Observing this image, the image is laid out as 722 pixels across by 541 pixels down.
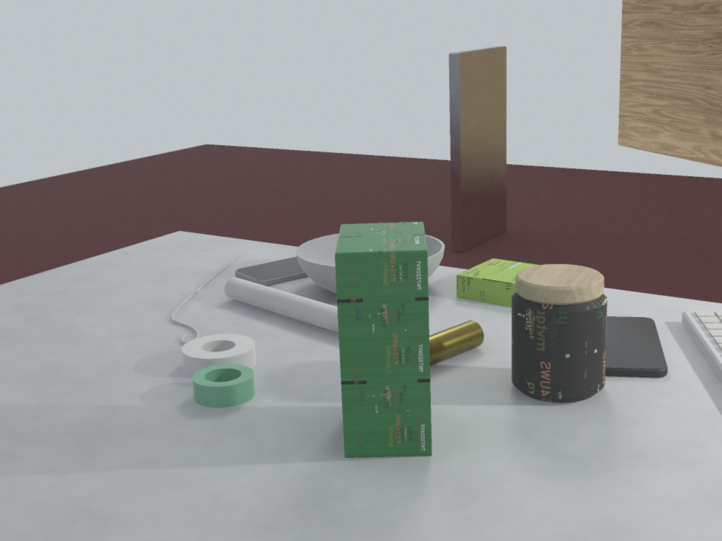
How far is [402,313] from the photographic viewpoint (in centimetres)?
70.3

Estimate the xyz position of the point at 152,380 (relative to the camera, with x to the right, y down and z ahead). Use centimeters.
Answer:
(-18.9, 10.0, 90.2)

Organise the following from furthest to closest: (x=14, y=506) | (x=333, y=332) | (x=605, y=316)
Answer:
(x=333, y=332) → (x=605, y=316) → (x=14, y=506)

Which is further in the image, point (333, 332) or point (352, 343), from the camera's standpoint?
point (333, 332)

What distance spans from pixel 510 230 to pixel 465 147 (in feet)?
1.887

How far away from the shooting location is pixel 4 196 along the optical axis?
18.225 feet

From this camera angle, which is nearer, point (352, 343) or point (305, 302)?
point (352, 343)

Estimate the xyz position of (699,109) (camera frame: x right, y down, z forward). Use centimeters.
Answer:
(193.5, -92.0, 567.1)

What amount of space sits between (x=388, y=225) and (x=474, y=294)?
34.2 centimetres

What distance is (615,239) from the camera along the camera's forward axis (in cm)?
409.2

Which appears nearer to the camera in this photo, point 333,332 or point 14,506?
point 14,506

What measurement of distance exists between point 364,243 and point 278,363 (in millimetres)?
253

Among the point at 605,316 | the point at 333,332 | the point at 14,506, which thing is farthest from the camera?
the point at 333,332

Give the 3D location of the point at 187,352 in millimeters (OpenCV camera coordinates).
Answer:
(-160, 76, 913)

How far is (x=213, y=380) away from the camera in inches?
34.23

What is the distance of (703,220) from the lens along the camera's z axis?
14.284 feet

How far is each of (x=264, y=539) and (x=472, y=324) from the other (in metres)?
0.371

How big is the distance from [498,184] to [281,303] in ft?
10.524

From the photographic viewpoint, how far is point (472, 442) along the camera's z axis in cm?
75.3

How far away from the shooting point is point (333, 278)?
3.531ft

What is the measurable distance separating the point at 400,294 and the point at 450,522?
0.160m

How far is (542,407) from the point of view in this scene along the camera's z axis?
809mm

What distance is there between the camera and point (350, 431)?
728 millimetres
